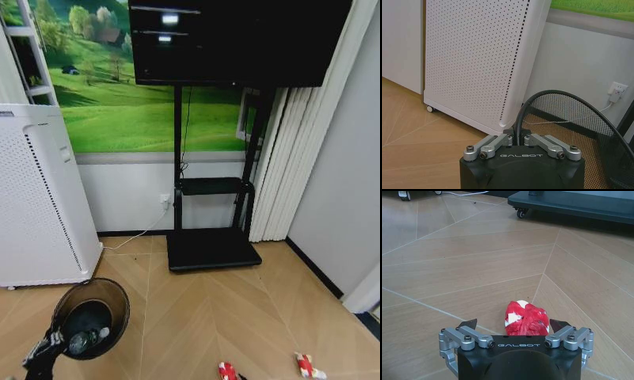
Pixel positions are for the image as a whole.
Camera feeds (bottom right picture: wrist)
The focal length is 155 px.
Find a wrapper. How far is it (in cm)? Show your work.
Location: (525, 318)
Opposite edges: (505, 318), (548, 318)
Apparent size = 548 - 505 = 43 px
Physical size ≈ 6.5 cm
Distance = focal length · physical size / apparent size = 155 · 6.5 / 43 = 23.4 cm
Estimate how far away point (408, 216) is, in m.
0.649
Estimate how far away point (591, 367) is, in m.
0.210
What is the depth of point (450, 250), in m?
0.440
